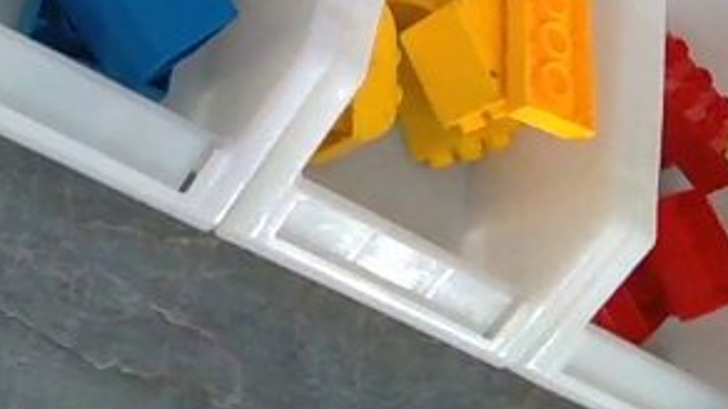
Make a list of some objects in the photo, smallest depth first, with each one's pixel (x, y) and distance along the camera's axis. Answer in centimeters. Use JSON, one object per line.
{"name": "yellow toy brick", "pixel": [372, 110], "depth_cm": 34.0}
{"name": "yellow toy brick", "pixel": [430, 143], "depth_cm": 37.8}
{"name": "red toy brick", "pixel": [637, 310], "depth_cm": 38.4}

